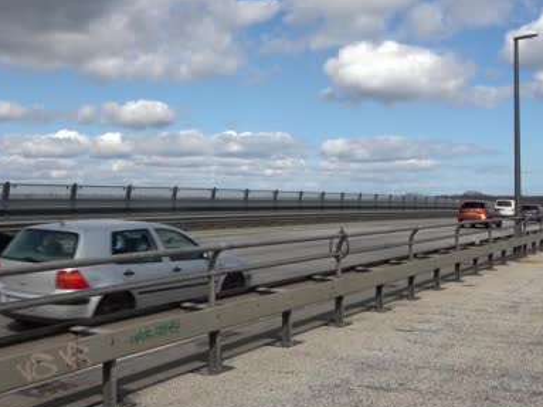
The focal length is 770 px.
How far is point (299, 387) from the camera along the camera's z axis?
664 cm

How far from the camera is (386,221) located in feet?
165

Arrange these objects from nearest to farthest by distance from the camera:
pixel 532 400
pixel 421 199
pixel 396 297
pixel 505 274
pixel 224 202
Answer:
pixel 532 400, pixel 396 297, pixel 505 274, pixel 224 202, pixel 421 199

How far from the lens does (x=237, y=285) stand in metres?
10.5

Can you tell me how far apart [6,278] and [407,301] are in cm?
608

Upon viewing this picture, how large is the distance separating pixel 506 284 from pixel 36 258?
9.00 meters

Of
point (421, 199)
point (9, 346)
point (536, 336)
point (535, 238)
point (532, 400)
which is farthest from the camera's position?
point (421, 199)

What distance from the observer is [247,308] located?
758 cm

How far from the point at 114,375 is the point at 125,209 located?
2604 cm

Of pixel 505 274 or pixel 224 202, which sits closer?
pixel 505 274

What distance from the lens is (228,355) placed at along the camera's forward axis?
26.1ft

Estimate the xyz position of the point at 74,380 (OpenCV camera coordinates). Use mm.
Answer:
(-1791, 1611, 6960)

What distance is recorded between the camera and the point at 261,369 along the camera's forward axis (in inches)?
288

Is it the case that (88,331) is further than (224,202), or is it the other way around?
(224,202)

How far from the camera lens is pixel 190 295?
388 inches

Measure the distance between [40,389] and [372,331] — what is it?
4247 mm

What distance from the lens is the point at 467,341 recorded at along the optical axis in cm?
883

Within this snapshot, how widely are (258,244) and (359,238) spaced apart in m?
21.5

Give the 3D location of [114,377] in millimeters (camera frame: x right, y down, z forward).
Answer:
(-1214, 1345, 5911)

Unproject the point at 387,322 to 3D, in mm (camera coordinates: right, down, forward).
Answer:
(1507, 1545, 9993)

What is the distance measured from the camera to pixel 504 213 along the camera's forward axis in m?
50.1

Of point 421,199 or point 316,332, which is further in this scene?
point 421,199

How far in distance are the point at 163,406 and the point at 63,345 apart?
43.0 inches
